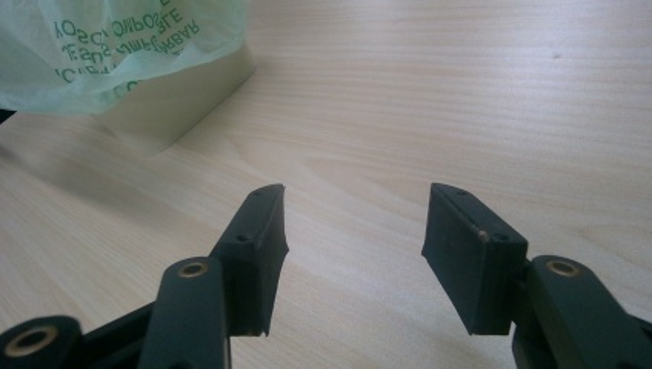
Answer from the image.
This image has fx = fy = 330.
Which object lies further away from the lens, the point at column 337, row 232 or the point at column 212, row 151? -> The point at column 212, row 151
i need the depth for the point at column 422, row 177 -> 0.178 metres
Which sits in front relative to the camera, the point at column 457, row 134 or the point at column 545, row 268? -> The point at column 545, row 268
